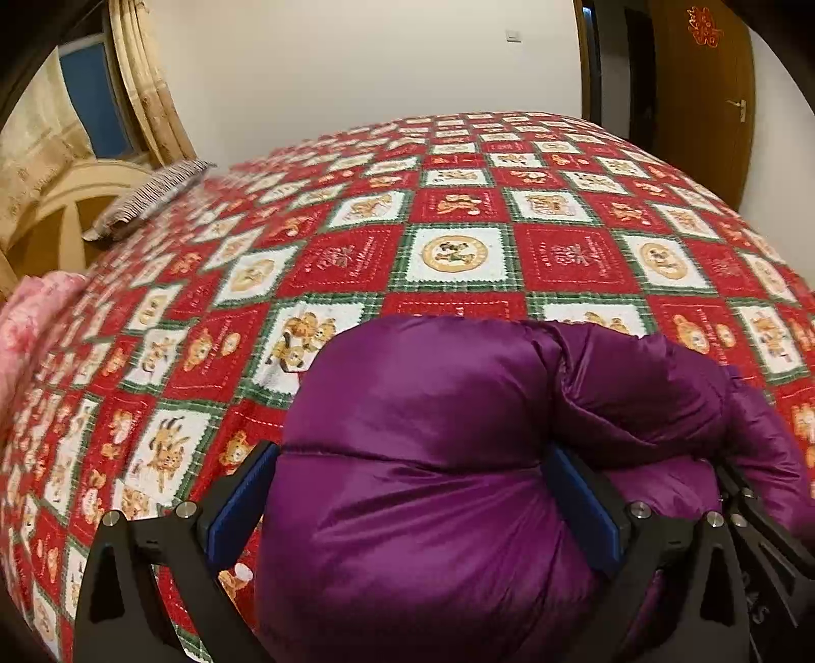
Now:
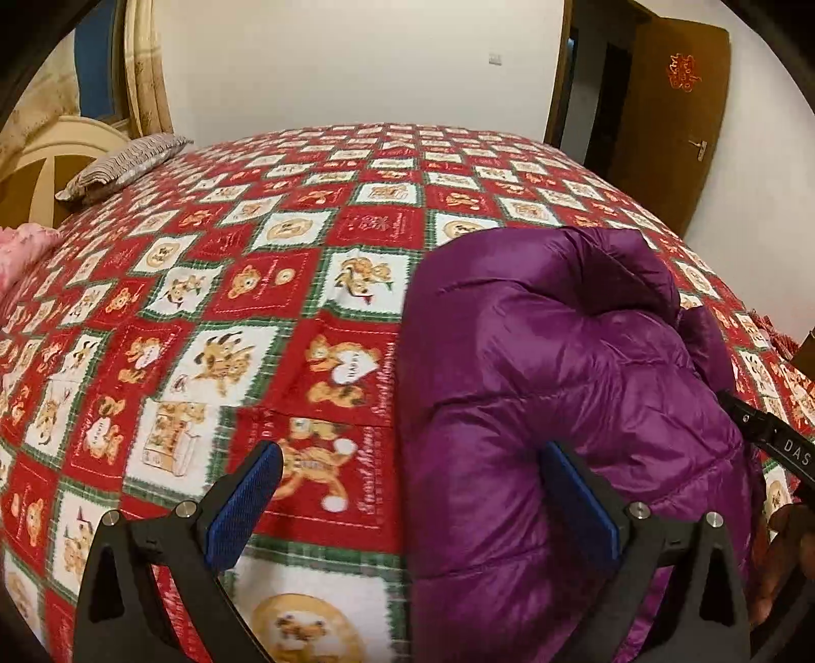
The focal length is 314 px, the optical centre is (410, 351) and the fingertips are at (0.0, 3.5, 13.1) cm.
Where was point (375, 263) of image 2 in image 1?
[320, 320]
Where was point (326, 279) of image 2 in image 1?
[264, 348]
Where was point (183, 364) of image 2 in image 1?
[141, 448]
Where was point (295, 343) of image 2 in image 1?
[218, 440]
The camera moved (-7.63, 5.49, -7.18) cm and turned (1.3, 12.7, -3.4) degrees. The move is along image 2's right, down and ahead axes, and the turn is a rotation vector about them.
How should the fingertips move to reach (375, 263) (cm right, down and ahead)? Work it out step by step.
Same point in image 1: (320, 320)
Lens distortion: small
Corrected for the turn = (320, 320) rotated by (-1.3, -12.7, 3.4) degrees = (241, 317)
Parallax in x = 241 - 375 = -134 px
Pixels from centre = 241 - 410 = -169 px
Depth = (focal length * move right - pixels from centre * move ahead) / parallax = (314 * (-7.63) - (-169) * (-7.18)) / (-134) = (-2395.82 - 1213.42) / (-134) = -3609.24 / (-134) = 26.9 cm
Right of the camera ~ -3.1 cm
Down from the camera ~ -7.8 cm
From the fingertips = (right, down, depth) - fingertips = (-3.1, -7.8, 26.9) - (0.0, 3.5, 13.1) = (-3.1, -11.3, 13.8) cm
Between the fingers? no
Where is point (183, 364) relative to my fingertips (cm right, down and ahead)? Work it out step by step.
Same point in image 1: (141, 448)
Lens distortion: too large to triangulate
Depth by eye ~ 18.7 cm
Right of the camera ~ -16.7 cm
Down from the camera ~ 1.0 cm
From the fingertips = (right, down, depth) - fingertips = (-16.7, 1.0, 18.7) - (0.0, 3.5, 13.1) = (-16.7, -2.5, 5.6) cm
Between the fingers? no
